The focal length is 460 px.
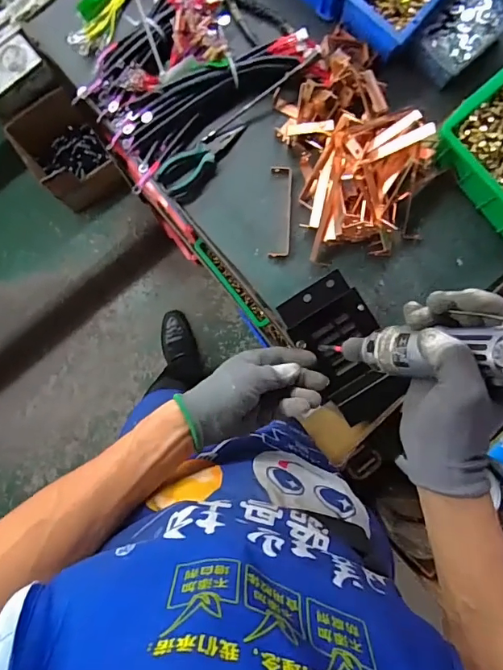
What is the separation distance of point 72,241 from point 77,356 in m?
0.35

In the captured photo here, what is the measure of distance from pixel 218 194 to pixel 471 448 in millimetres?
517

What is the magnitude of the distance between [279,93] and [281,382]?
0.45 metres

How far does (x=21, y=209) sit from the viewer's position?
1373 millimetres

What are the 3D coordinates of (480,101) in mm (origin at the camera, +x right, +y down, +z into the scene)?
(310, -317, 626)

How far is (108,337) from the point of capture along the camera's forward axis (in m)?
1.42

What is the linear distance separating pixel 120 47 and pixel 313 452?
62.8 centimetres

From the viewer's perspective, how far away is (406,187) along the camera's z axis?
26.59 inches

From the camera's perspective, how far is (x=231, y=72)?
0.66 meters

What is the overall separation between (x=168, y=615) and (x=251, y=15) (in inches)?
30.31

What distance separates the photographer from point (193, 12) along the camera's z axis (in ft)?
2.11

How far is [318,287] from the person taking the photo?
0.51 m

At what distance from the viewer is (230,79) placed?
0.66 metres

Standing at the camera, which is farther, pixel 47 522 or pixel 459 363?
pixel 47 522

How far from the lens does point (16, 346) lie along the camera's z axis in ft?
4.76

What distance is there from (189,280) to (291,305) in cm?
95.2

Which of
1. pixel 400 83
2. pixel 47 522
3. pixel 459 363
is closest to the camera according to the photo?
pixel 459 363

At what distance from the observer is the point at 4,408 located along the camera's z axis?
141.2 cm

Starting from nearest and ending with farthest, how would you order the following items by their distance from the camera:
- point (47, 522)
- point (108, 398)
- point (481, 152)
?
point (47, 522) → point (481, 152) → point (108, 398)

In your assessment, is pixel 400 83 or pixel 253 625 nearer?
pixel 253 625

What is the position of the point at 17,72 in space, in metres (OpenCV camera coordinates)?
(-0.358, -0.402, 0.708)

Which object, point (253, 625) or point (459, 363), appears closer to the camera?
point (253, 625)

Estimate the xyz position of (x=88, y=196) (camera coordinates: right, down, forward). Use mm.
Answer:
(-468, -397, 1327)
